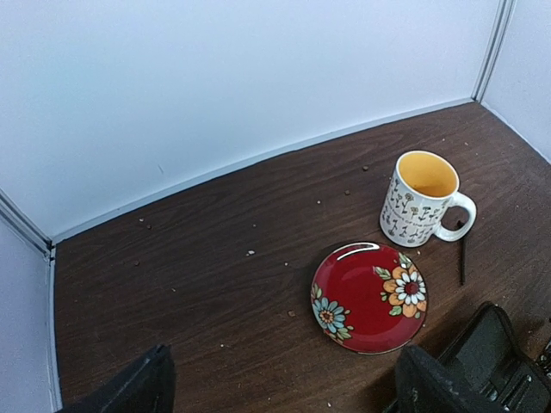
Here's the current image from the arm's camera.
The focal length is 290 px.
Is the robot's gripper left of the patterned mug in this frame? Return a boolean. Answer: true
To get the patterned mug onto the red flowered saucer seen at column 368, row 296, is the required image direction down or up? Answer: down
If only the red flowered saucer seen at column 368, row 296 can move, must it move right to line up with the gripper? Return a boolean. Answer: false
